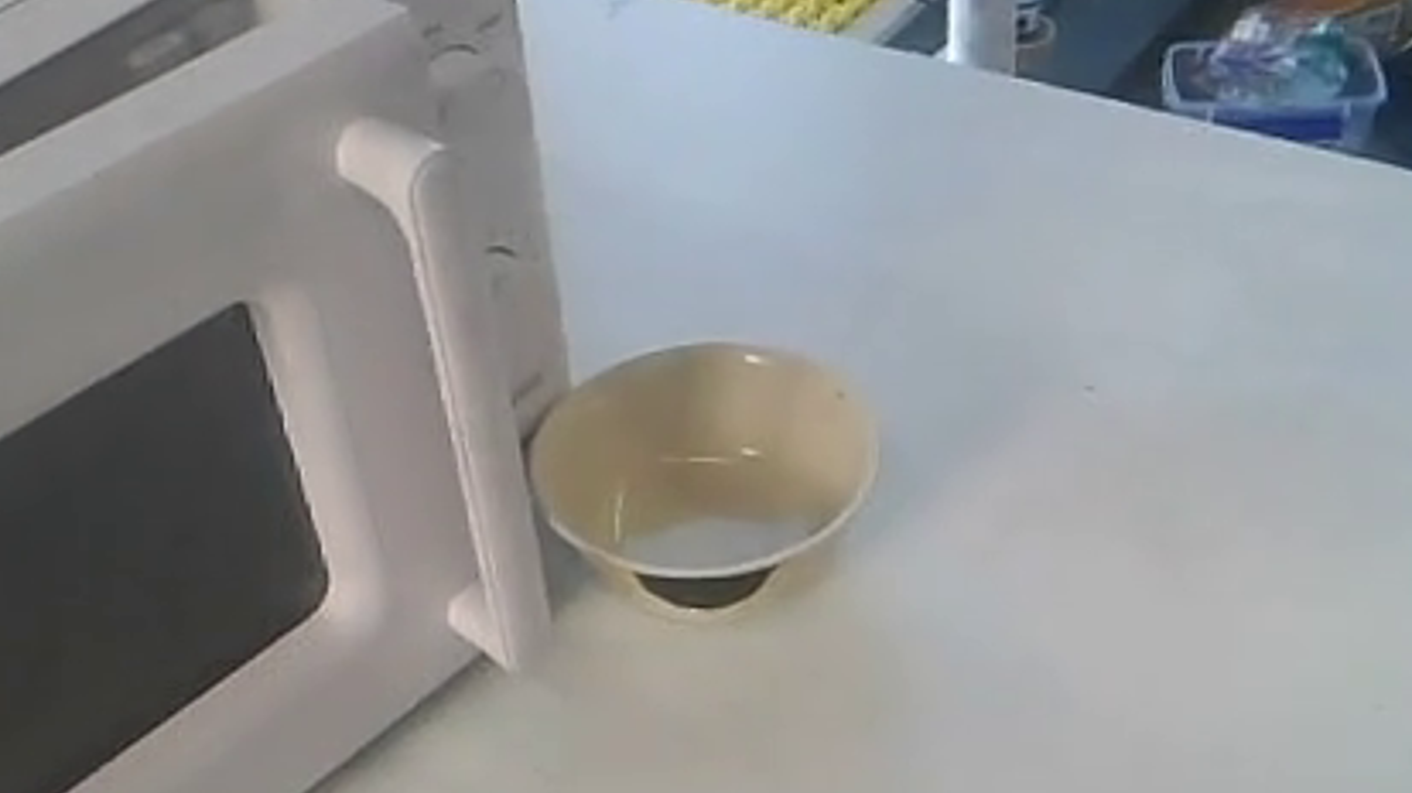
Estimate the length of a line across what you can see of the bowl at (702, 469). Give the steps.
Actual size ≈ 11.9 cm
Edges: (577, 548), (834, 373)
Size in the image = √((834 − 577)² + (548 − 373)²) = 311 px
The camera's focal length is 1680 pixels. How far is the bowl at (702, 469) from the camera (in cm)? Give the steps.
Distance from the camera = focal length × actual size / size in the image = 1680 × 11.9 / 311 = 64.3 cm
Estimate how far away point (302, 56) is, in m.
0.428
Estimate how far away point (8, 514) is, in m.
0.438
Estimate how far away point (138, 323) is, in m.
0.425
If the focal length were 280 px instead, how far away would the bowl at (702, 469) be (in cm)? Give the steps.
Distance from the camera = focal length × actual size / size in the image = 280 × 11.9 / 311 = 10.7 cm
